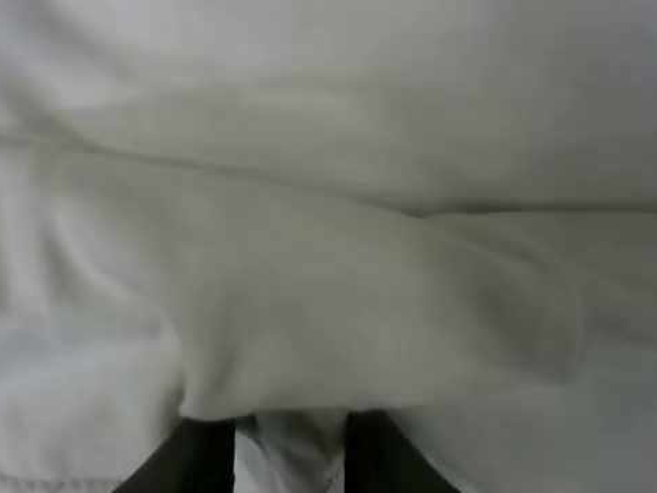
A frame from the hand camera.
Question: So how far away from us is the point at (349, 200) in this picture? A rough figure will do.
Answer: Around 9cm.

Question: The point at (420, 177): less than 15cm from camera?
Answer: Yes

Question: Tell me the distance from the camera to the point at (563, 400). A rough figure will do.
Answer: Approximately 9cm.

